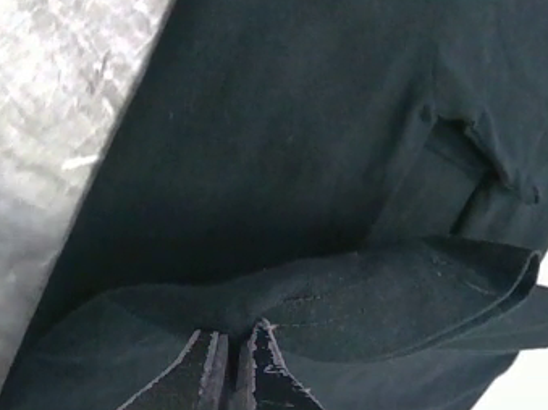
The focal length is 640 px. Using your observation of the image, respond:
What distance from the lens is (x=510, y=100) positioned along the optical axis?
0.295m

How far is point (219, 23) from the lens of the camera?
19.8 cm

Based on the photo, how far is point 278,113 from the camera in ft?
0.738

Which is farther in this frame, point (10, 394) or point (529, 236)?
point (529, 236)

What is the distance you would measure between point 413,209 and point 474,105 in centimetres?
5.2

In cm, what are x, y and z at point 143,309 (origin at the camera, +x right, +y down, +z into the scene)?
(-4.0, 3.2, 19.3)

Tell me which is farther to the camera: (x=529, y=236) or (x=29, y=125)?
(x=529, y=236)

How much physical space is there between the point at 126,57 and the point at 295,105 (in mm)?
64

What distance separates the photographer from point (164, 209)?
21.3 cm

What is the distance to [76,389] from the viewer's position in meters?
0.198

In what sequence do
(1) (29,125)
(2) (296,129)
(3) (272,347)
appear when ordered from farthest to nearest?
1. (2) (296,129)
2. (1) (29,125)
3. (3) (272,347)

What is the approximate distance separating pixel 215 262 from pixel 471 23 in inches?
5.59

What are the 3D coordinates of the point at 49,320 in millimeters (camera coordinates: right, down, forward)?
(-74, 38, 206)

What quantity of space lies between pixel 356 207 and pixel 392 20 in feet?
0.245

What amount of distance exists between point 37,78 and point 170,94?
40 millimetres

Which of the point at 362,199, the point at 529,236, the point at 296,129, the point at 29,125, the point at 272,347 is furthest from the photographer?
the point at 529,236

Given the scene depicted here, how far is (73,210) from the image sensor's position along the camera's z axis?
0.644ft

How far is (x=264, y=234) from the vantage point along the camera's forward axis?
24.4cm

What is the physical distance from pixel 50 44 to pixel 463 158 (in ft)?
0.644

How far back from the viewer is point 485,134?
0.899ft

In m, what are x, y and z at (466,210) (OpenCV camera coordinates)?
(0.097, 0.003, 0.321)

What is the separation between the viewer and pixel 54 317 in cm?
20.6
